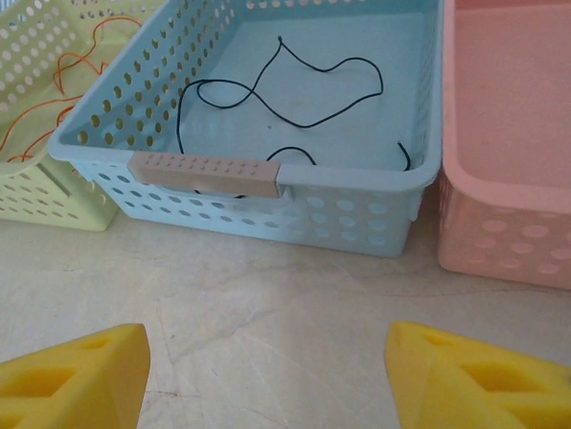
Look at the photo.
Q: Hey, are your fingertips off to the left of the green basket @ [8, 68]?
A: no
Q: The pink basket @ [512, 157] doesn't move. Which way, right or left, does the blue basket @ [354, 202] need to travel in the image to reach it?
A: right
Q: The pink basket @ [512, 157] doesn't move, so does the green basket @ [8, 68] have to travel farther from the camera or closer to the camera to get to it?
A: closer
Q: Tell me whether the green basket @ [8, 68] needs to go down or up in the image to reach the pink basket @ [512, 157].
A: down
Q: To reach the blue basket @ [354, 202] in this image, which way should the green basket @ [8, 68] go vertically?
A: down
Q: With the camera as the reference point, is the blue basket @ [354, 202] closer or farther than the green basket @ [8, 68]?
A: closer
